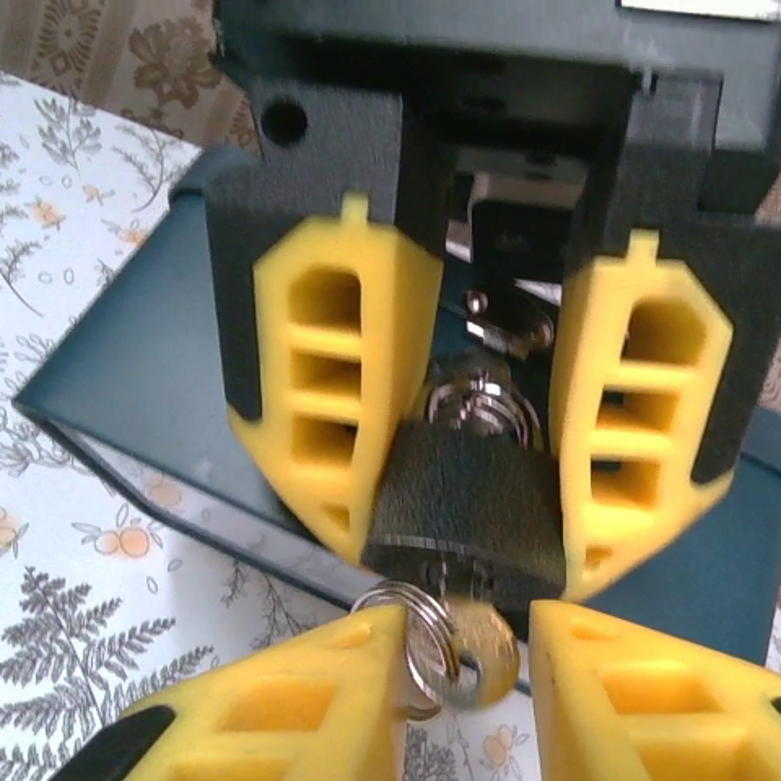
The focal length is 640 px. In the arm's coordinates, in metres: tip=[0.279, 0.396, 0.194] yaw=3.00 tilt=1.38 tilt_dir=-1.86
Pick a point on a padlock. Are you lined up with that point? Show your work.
Padlock: pixel (469, 505)
Where the gripper would land if lowered straight down: (471, 632)
Offset right in the image ~ -0.005 m
Offset up in the image ~ 0.016 m
Image right, in the arm's axes = (cos(yaw), sin(yaw)) = (cos(3.00), sin(3.00)) = (-0.990, 0.141)
Image up, in the arm's axes = (-sin(yaw), cos(yaw)) = (-0.141, -0.990)
Move = offset right * image right + offset up * image up = -0.005 * (-0.990, 0.141) + 0.016 * (-0.141, -0.990) = (0.003, -0.017) m
Goal = tip + move = (0.279, 0.396) + (0.003, -0.017) = (0.282, 0.379) m
Length of the move = sqrt(0.003**2 + (-0.017)**2) = 0.017 m
Lined up (within 0.02 m)? 0.017 < 0.02, so yes
